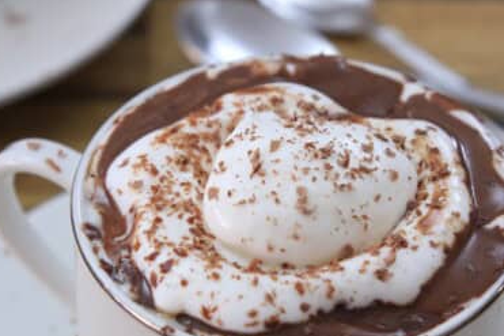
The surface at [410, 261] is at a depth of 32.7 centimetres.
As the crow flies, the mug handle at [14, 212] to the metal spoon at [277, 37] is 13.1 centimetres.
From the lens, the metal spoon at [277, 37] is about 48.3 centimetres away.
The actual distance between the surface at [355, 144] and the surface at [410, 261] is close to 2.6 centimetres.
